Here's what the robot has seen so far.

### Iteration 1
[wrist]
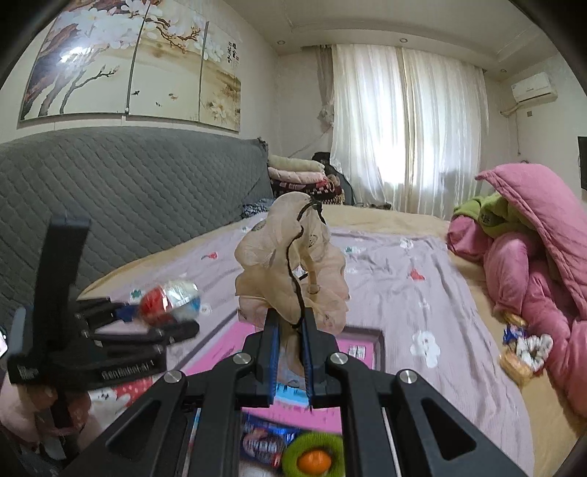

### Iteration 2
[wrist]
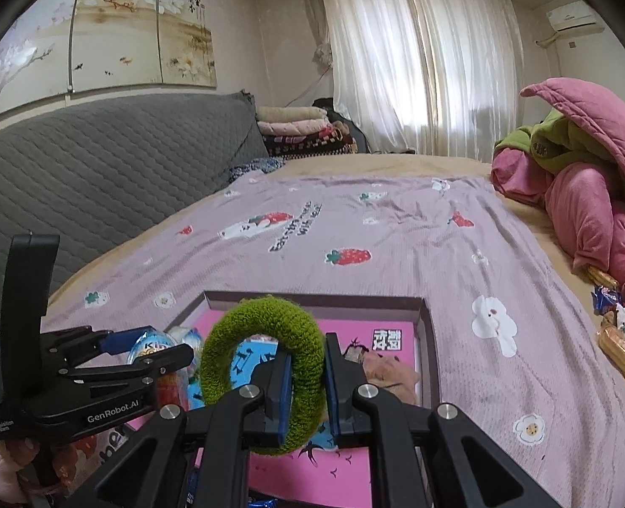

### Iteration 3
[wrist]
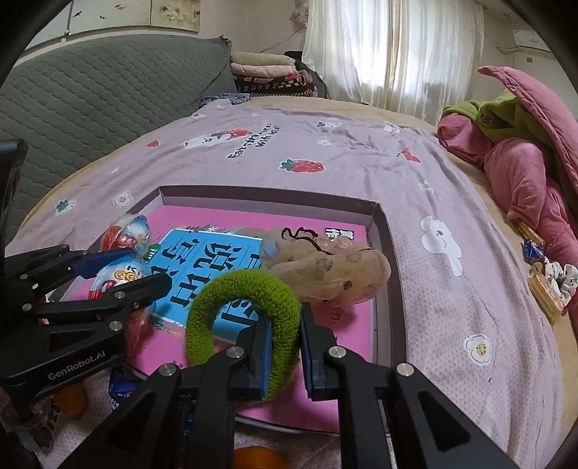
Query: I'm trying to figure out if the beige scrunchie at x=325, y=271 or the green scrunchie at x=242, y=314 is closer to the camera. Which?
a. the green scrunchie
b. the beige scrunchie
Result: b. the beige scrunchie
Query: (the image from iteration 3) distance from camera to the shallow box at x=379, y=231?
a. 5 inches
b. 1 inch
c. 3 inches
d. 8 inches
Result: d. 8 inches
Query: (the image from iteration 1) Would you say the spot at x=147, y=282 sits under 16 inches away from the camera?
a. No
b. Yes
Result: a. No
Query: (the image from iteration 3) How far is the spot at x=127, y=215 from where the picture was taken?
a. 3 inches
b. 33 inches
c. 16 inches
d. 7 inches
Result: d. 7 inches
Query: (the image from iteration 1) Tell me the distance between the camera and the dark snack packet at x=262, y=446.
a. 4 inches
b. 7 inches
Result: b. 7 inches
